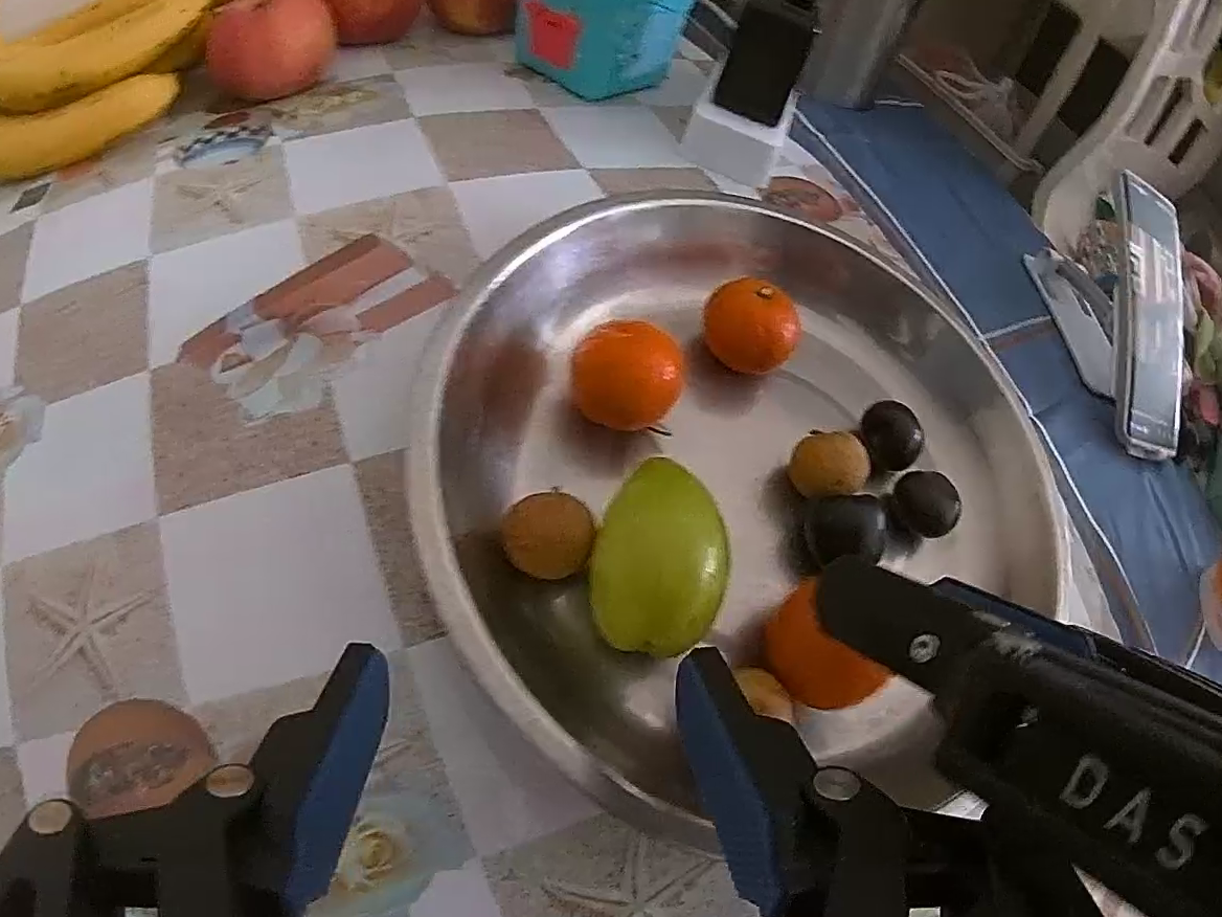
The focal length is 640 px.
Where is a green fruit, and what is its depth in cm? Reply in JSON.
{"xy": [662, 546], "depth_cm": 15.8}
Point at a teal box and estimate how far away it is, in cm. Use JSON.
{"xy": [605, 3], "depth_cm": 25.1}
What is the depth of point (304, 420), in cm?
20.1
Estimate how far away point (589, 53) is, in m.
0.281
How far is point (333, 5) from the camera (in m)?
0.288
